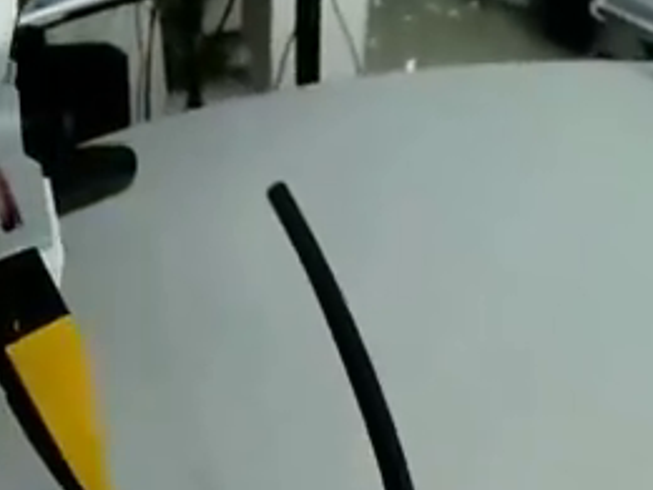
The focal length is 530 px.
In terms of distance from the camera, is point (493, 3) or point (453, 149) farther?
point (493, 3)

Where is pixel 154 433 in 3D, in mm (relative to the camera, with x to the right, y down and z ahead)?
(-91, 93, 252)

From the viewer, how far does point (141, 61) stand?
1.571m

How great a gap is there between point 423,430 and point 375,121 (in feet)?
1.074

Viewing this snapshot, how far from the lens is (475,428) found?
0.832ft

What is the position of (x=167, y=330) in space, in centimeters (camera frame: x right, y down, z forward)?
(-9.6, 4.8, 30.5)

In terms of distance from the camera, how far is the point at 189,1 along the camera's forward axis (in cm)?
171.6

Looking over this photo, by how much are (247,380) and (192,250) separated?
0.118m

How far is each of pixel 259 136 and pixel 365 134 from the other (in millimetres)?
96

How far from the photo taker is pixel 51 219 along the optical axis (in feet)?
0.439

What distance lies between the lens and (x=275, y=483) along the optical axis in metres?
0.232

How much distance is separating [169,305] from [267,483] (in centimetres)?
13.5

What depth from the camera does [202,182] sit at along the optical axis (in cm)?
42.2

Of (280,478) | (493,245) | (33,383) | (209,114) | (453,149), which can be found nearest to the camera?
(33,383)

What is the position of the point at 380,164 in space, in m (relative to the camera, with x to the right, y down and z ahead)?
(0.044, -0.068, 0.441)

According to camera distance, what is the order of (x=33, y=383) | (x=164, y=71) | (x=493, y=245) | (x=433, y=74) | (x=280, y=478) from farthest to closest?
(x=164, y=71) > (x=433, y=74) > (x=493, y=245) > (x=280, y=478) > (x=33, y=383)

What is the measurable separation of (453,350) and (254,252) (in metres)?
0.146

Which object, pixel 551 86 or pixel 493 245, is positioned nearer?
pixel 493 245

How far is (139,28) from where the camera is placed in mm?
1591

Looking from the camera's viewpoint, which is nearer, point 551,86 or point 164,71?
point 551,86

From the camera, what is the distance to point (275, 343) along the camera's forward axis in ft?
0.976

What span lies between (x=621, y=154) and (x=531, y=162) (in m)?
0.122

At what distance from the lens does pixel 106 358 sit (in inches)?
11.36
